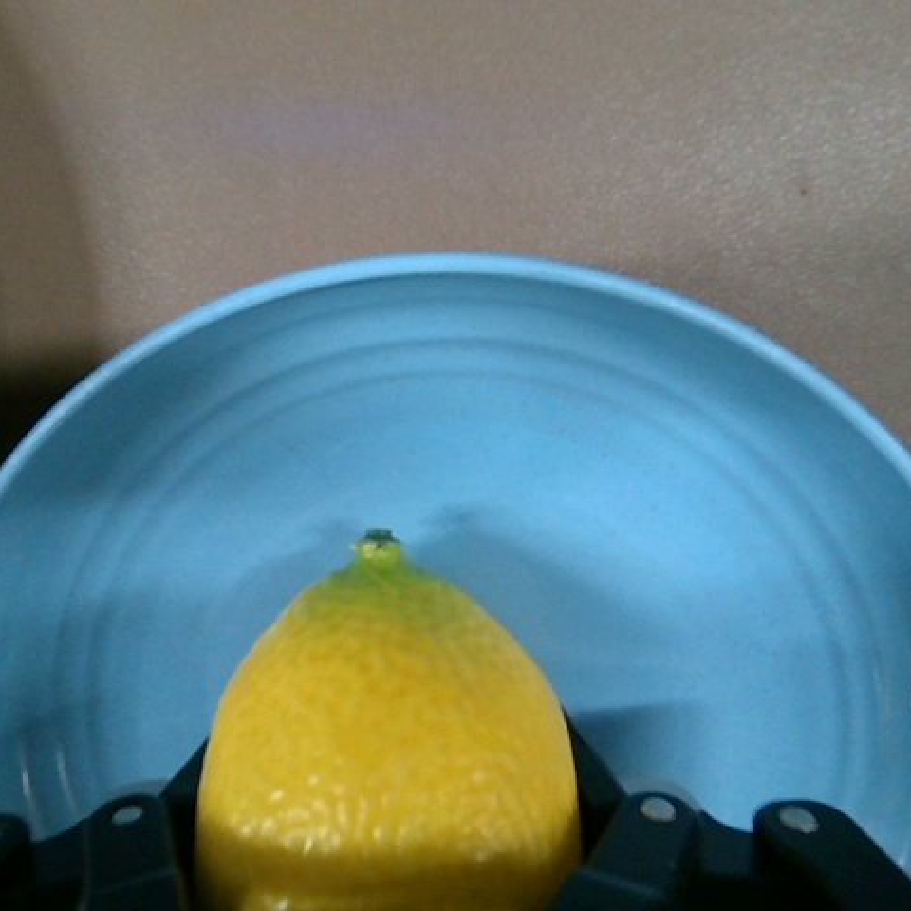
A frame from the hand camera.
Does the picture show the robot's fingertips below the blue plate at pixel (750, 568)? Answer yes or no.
yes
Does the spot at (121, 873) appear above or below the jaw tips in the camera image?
below
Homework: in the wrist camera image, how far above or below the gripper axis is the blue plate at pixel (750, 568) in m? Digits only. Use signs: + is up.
0.043
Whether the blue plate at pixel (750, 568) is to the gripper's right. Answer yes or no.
yes
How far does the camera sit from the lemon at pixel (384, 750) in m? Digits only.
0.096
